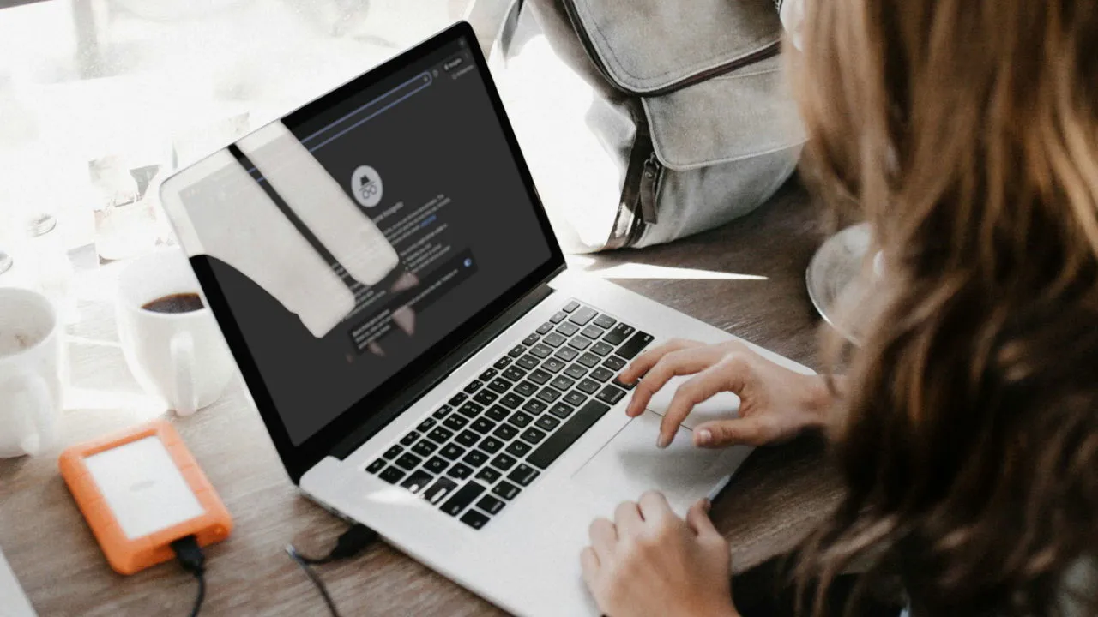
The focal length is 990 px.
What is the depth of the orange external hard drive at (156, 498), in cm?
72.4
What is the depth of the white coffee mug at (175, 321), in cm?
79.9
